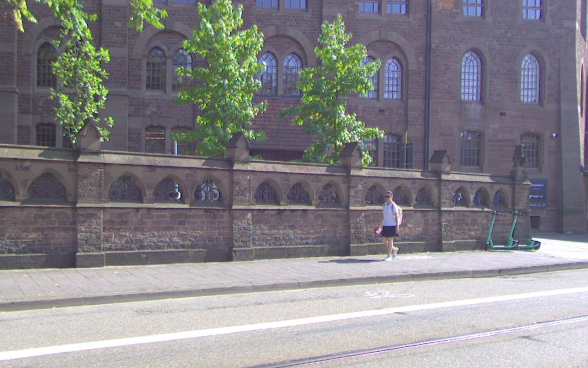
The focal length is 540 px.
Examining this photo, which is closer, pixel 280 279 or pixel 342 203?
pixel 280 279

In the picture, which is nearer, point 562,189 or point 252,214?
point 252,214

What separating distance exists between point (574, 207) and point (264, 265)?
71.8ft

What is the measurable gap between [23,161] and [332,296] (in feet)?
20.0

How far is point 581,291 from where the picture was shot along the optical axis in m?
9.80

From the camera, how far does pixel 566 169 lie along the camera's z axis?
27894mm

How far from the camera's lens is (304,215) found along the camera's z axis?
1342 centimetres

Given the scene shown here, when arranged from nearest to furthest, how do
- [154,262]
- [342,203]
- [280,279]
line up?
1. [280,279]
2. [154,262]
3. [342,203]

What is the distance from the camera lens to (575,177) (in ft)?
91.6

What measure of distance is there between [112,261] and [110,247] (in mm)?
309

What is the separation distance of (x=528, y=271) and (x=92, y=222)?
32.3 feet

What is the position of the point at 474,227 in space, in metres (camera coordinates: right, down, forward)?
(5.49, 1.32, 17.41)

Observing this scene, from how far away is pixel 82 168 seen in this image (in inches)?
396

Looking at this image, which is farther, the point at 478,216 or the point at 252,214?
the point at 478,216

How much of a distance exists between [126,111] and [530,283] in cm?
1840

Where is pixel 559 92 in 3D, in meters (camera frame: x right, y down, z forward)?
(12.72, -4.22, 28.11)

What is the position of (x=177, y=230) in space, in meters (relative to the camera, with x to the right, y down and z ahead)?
(-2.55, 0.97, 11.40)

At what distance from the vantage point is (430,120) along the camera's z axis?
26.8 meters

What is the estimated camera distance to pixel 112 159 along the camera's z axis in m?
10.5

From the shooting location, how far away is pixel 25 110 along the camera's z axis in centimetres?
2270

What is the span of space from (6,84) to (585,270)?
2205 cm

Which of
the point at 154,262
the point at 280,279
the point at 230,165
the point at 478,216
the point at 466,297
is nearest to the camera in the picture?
the point at 466,297

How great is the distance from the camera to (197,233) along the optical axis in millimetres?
11604
